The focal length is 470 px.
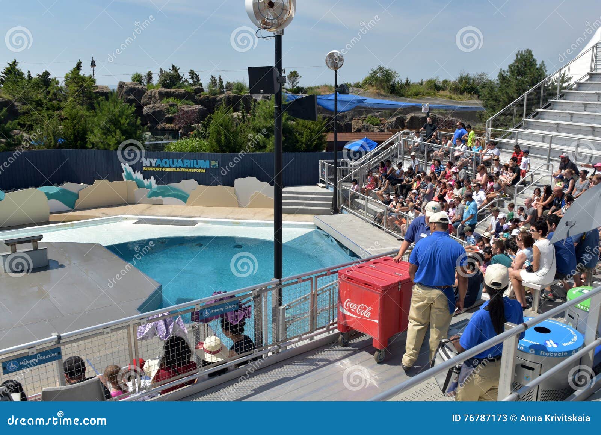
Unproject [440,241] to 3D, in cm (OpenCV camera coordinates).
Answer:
(142, 25, 475)

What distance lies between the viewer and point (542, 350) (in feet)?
12.5

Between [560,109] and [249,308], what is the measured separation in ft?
49.1

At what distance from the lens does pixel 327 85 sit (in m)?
50.6

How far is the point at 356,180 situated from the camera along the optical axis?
58.2ft

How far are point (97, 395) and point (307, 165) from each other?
725 inches

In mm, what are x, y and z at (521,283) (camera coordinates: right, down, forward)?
(3111, 927, 6582)

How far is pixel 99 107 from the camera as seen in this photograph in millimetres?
24859

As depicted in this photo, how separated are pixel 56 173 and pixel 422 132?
16545 millimetres

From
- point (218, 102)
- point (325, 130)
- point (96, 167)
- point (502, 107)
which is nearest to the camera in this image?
point (96, 167)

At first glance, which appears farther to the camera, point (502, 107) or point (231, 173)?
point (502, 107)

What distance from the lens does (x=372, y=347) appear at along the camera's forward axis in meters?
5.71

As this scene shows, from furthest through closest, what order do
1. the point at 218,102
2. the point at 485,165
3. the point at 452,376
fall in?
the point at 218,102, the point at 485,165, the point at 452,376

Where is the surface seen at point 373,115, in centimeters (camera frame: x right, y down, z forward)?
(576, -803, 3697)

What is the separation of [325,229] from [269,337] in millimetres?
10139

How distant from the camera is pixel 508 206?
10.6m

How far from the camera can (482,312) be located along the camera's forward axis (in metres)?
3.77

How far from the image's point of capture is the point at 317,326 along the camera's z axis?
238 inches

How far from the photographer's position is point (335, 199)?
17.5m

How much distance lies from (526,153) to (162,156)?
15142 mm

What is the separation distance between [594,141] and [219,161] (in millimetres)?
14206

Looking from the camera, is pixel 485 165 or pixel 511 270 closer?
pixel 511 270

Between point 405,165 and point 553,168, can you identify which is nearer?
point 553,168
